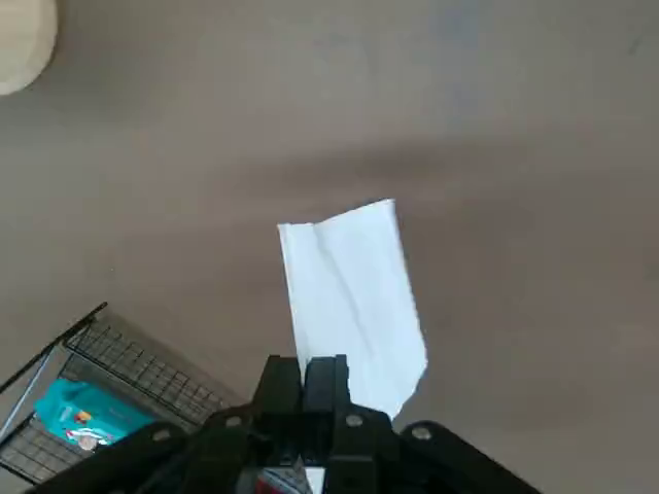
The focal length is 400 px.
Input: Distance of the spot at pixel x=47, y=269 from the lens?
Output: 38.5 cm
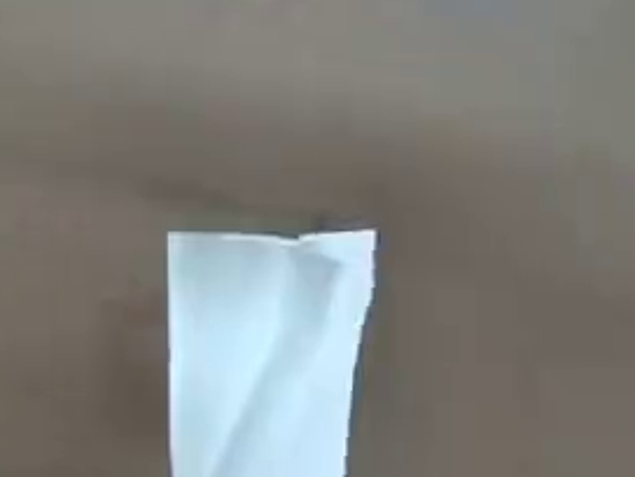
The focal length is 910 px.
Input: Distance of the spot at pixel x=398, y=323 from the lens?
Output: 33.9 cm
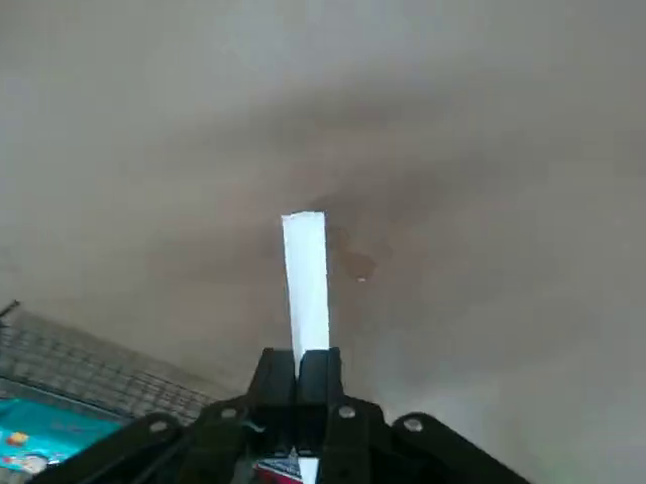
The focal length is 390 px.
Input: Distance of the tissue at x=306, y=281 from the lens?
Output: 15.6 cm
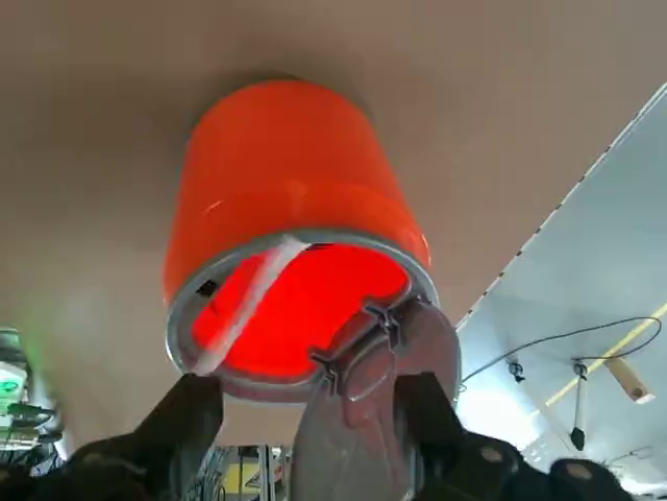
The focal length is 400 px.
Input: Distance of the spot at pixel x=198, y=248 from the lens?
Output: 21.3 cm
